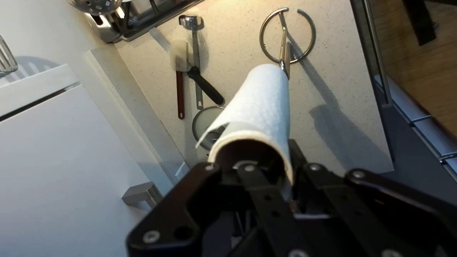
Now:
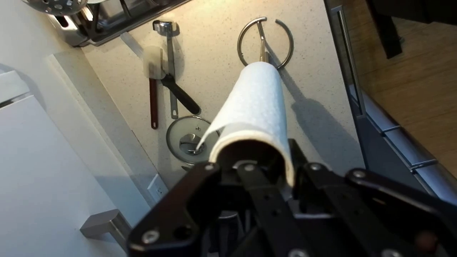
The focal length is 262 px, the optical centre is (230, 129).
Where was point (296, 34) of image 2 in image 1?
[319, 24]
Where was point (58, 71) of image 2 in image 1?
[94, 66]
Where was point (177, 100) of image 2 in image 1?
[202, 92]
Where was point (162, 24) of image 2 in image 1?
[187, 19]
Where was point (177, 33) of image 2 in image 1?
[202, 26]
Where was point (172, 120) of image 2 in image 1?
[198, 110]
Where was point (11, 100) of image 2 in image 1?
[64, 88]
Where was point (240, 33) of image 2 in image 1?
[262, 24]
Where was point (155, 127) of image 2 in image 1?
[182, 117]
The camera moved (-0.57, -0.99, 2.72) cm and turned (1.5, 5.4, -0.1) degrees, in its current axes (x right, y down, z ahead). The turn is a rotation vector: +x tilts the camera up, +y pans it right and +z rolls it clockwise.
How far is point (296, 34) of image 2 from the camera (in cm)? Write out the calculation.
In image 1: (319, 24)
Lens distortion: small
Without the rotation = (319, 24) rotated by (-1.5, -5.4, 0.1) degrees = (292, 35)
Parallax in x = 292 - 296 = -4 px, too small to triangulate
Estimated depth ≈ 63.6 cm
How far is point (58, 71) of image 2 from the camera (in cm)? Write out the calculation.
In image 1: (94, 66)
Lens distortion: small
Without the rotation = (94, 66) rotated by (-1.5, -5.4, 0.1) degrees = (62, 70)
Parallax in x = 62 - 58 = 4 px, too small to triangulate
Estimated depth ≈ 63.6 cm
